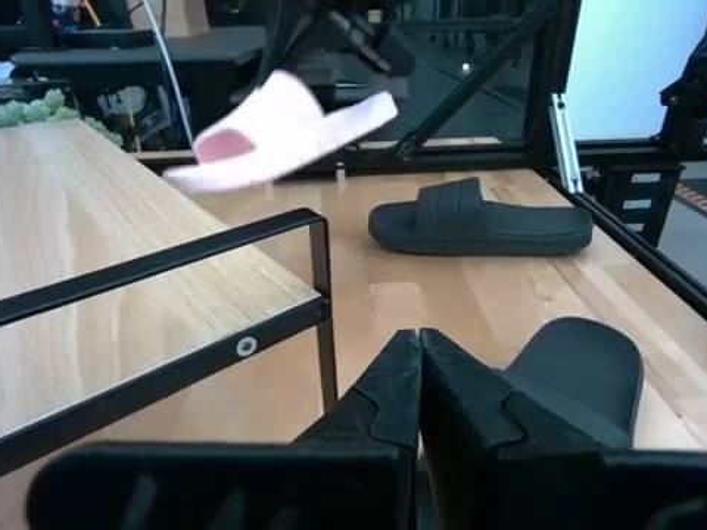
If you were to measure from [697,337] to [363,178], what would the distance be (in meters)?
0.477

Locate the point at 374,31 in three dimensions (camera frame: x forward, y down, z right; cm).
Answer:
(39.2, -19.2, 1.8)

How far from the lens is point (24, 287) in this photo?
198mm

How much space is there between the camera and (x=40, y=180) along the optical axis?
31.4 cm

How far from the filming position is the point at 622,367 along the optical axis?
0.305m

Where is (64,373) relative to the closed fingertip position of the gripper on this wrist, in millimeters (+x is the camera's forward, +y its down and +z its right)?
(42, 13, -104)

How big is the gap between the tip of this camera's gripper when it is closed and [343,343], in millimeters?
283

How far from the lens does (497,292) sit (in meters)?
0.442

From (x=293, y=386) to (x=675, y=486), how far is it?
33.0 cm

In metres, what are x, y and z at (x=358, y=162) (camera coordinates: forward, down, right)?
(0.726, -0.155, 0.009)

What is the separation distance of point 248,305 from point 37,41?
45.23 inches

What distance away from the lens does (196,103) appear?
1.012 metres

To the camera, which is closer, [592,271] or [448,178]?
[592,271]

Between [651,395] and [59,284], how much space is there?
0.355 meters

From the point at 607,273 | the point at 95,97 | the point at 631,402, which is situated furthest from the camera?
the point at 95,97

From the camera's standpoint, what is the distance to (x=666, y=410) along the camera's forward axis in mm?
309

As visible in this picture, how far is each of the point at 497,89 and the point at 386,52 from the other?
41.3 cm

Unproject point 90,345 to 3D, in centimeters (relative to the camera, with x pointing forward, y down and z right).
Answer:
(16.1, 2.7, -8.8)

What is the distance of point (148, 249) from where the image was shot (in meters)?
0.225

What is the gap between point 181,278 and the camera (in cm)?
19.7

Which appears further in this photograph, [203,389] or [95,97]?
[95,97]

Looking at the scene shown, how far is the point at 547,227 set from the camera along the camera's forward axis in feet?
1.611

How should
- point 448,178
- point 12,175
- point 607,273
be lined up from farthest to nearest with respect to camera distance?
1. point 448,178
2. point 607,273
3. point 12,175

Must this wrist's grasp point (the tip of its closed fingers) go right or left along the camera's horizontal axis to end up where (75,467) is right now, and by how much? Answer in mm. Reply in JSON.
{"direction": "left", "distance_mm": 35}

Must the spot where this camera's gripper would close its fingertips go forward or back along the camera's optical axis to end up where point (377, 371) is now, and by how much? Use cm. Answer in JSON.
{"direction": "back", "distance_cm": 2.8}

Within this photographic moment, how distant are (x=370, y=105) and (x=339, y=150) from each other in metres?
0.342

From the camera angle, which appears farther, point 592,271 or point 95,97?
point 95,97
